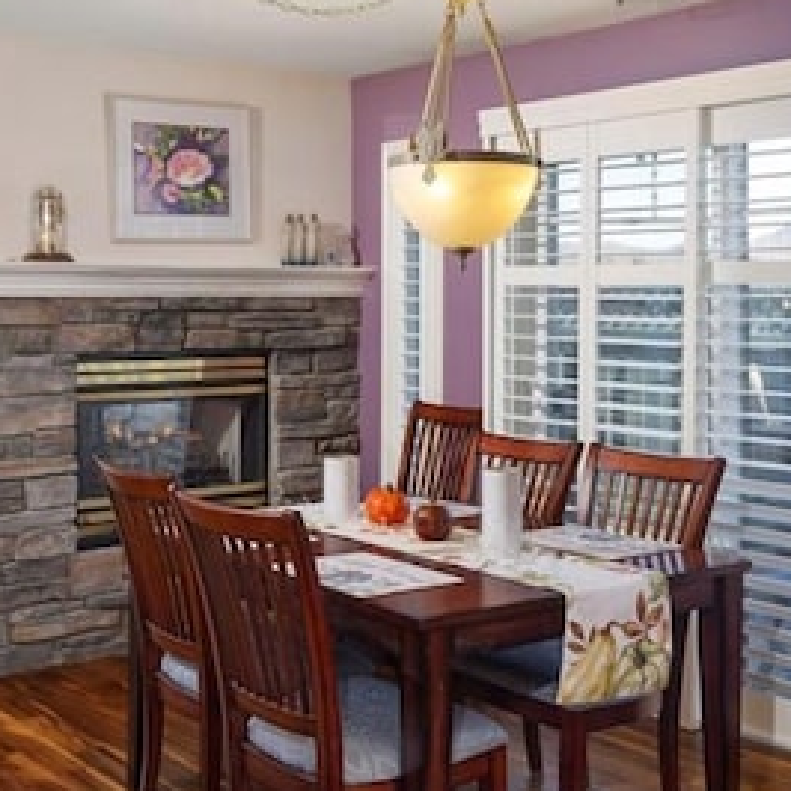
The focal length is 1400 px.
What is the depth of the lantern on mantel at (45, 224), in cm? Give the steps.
Opposite edges: (48, 185), (47, 261)
True size ~ 28.9 cm
Apparent size = sqrt((48 - 47)**2 + (261 - 185)**2) = 76 px
Depth = focal length * true size / apparent size = 1400 * 28.9 / 76 = 532.4 cm
